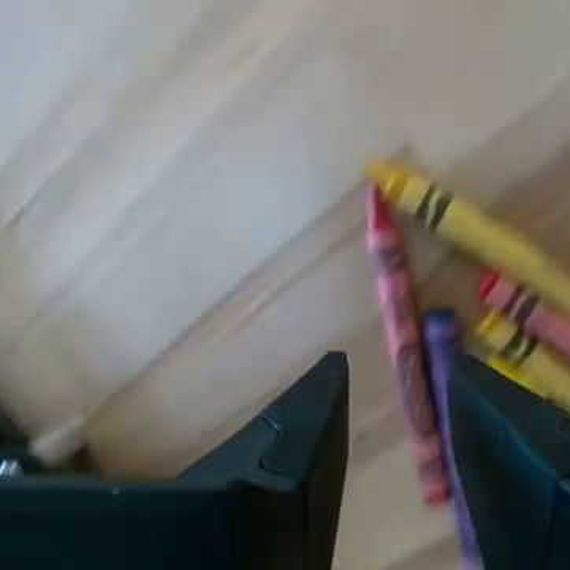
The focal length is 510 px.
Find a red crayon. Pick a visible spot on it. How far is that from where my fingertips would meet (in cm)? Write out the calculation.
Where the fingertips would meet: pixel (403, 379), depth ≈ 11.0 cm
Red crayon: pixel (393, 279), depth ≈ 13.5 cm
Ahead = object depth - fingertip depth = 13.5 - 11.0 = 2.5 cm
Right of the fingertips ≈ 0.0 cm
Down from the fingertips ≈ -2.2 cm
Distance = sqrt(ahead^2 + right^2 + down^2) = sqrt(2.5^2 + 0.0^2 + (-2.2)^2) = 3.3 cm
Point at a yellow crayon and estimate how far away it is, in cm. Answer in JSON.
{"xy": [450, 216], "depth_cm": 12.9}
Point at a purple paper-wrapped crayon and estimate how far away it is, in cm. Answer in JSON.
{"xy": [439, 319], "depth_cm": 13.7}
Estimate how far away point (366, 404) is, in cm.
15.2
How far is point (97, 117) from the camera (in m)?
0.148
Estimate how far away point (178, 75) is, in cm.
13.9
